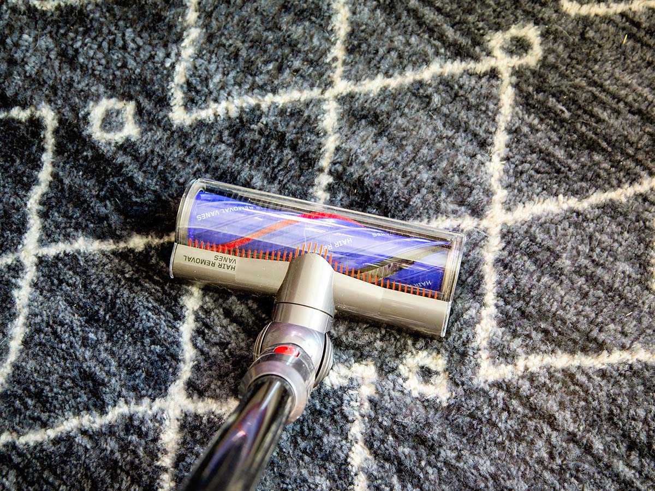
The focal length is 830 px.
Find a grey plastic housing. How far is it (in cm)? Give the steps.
Pixel: (343, 284)
Opposite edges: (176, 234), (453, 292)
Apparent size = √((453 - 176)² + (292 - 234)²) = 283 px
True size ≈ 24.6 cm
Depth = focal length · true size / apparent size = 830 · 24.6 / 283 = 72.1 cm
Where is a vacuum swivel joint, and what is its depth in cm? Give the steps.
Pixel: (297, 331)
Opposite edges: (287, 421), (315, 254)
Apparent size = √((315 - 287)² + (421 - 254)²) = 169 px
True size ≈ 14.2 cm
Depth = focal length · true size / apparent size = 830 · 14.2 / 169 = 69.7 cm
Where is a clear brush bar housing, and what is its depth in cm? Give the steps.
Pixel: (328, 232)
Opposite edges: (177, 222), (456, 281)
Apparent size = √((456 - 177)² + (281 - 222)²) = 285 px
True size ≈ 24.7 cm
Depth = focal length · true size / apparent size = 830 · 24.7 / 285 = 71.9 cm
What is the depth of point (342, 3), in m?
0.786
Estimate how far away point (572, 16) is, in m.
0.779
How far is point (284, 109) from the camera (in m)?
0.779
